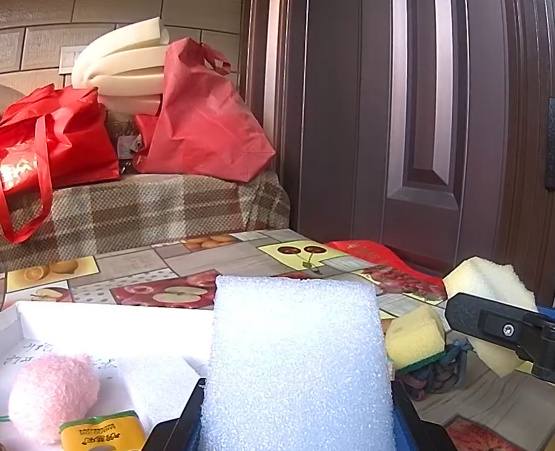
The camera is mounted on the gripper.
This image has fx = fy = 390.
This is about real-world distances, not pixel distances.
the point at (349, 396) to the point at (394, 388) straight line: 16 mm.
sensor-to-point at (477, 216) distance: 704 mm.
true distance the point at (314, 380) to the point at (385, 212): 880 mm.
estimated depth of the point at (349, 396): 95 mm.
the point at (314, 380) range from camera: 98 mm.
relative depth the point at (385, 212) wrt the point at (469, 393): 669 mm.
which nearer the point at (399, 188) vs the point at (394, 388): The point at (394, 388).
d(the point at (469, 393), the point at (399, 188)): 683 mm.
